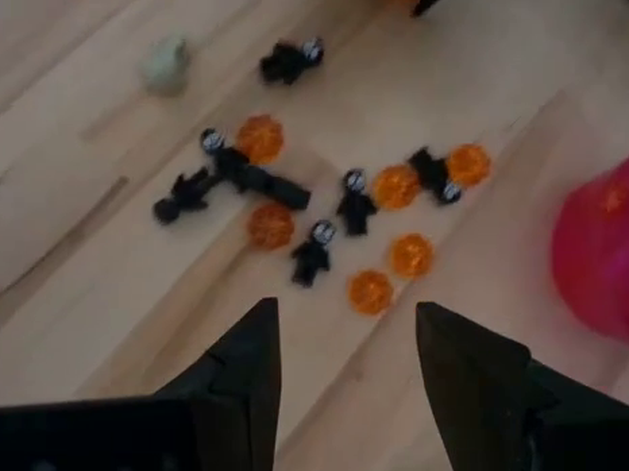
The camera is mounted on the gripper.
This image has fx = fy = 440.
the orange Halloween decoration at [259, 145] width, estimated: 0.9 inches
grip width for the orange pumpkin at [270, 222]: 0.9 inches
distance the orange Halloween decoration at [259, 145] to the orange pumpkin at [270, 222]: 1.6 inches
